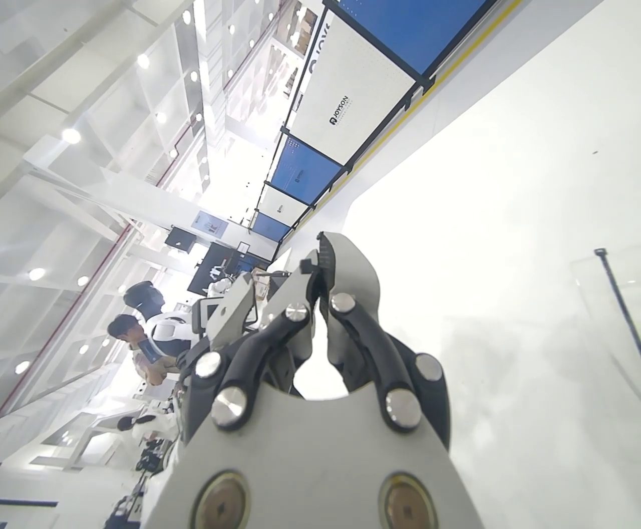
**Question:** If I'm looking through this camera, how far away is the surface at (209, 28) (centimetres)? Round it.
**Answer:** About 396 cm

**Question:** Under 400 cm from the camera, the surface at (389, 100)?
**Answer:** Yes

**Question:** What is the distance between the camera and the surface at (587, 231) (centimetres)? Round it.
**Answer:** About 19 cm

